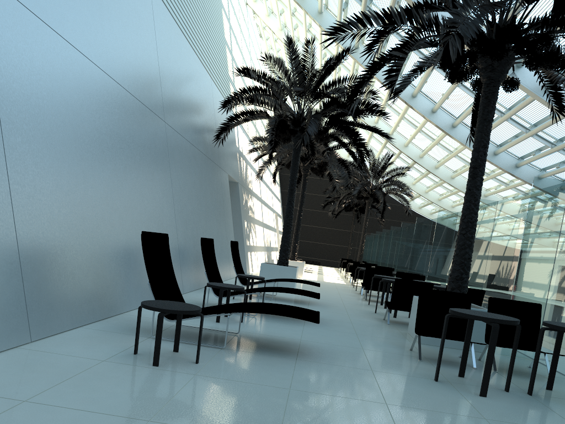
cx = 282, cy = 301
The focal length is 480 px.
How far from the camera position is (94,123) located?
6.13 metres

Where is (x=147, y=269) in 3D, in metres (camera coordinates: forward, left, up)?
(5.21, 1.47, 0.35)

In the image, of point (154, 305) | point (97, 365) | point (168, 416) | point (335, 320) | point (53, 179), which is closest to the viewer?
point (168, 416)

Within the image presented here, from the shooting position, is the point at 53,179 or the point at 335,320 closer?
the point at 53,179

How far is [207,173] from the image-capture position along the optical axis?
40.8 ft

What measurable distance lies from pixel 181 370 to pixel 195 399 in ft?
2.45

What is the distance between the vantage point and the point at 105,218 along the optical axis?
624 centimetres

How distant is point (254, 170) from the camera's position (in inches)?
867

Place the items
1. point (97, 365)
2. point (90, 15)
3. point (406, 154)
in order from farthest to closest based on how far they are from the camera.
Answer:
point (406, 154), point (90, 15), point (97, 365)

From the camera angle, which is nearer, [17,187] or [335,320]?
[17,187]

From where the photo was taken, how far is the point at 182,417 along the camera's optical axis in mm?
3165

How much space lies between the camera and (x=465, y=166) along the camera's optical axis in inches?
902

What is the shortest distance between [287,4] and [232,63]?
4944mm

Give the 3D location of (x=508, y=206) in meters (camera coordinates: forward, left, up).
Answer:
(9.07, -4.27, 1.79)

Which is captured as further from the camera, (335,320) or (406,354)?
(335,320)

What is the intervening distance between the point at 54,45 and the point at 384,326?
6398 millimetres

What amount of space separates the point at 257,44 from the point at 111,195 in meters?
25.7

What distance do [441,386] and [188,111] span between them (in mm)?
8822

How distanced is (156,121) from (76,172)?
11.6ft

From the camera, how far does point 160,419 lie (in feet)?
10.1

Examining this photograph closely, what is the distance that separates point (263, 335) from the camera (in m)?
6.33

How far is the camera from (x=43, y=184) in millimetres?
4876

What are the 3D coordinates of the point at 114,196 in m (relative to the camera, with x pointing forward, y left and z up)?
(6.57, 2.29, 1.43)
